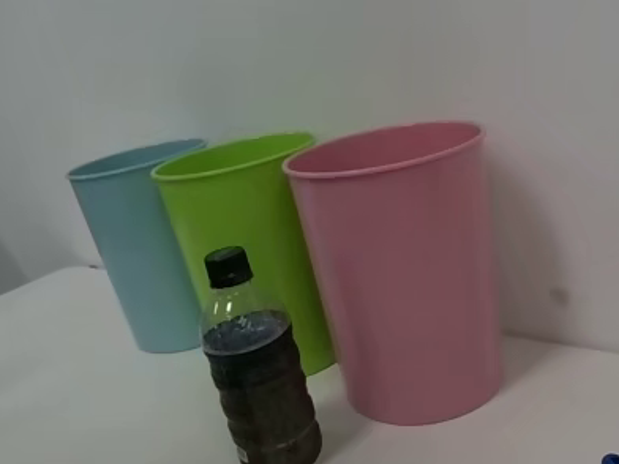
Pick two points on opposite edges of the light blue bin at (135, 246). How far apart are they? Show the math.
True size ≈ 23.8 cm
Edge pixels: (137, 149), (137, 341)
Apparent size = 341 − 149 = 192 px
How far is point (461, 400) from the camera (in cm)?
51.5
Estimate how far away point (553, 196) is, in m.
0.535
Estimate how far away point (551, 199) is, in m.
0.537
